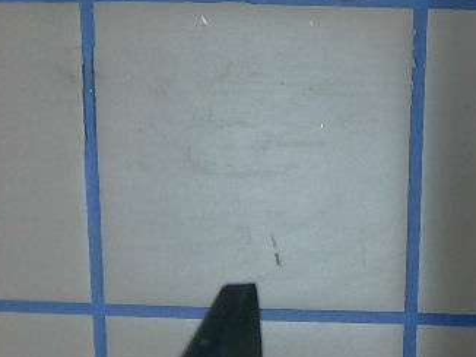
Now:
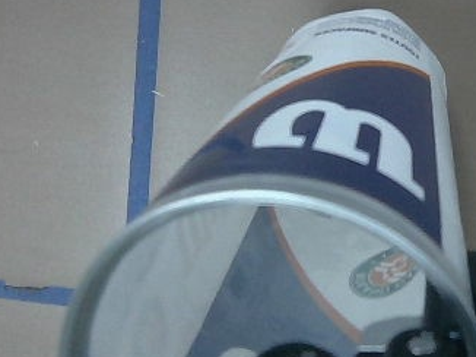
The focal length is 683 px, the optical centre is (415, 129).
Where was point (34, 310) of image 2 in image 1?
[352, 14]
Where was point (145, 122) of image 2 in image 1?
out of view
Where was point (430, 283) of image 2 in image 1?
moved
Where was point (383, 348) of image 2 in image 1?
on the gripper
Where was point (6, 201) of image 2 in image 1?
out of view
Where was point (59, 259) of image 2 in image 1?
out of view
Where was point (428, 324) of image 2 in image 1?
on the gripper
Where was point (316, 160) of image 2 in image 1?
out of view
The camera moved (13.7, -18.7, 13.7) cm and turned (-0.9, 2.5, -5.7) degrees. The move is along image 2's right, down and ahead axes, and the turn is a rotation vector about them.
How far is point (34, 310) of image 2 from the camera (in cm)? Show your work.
Same point in image 1: (352, 14)
Lens distortion: small
With the camera's turn undone = (352, 14) rotated by (0.9, -2.5, 5.7) degrees = (334, -5)
Disparity in y = -5 − 310 = -315 px
Pixels from centre = -5 − 129 = -134 px
Depth = (focal length × move down − pixels from centre × move ahead) ÷ disparity = (683 × (-18.7) − (-134) × 13.7) ÷ (-315) = (-12772.1 − (-1835.8)) ÷ (-315) = -10936.3 ÷ (-315) = 34.7 cm
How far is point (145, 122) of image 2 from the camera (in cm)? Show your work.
Same point in image 1: out of view, so can't triangulate
Estimated depth ≈ 33.0 cm
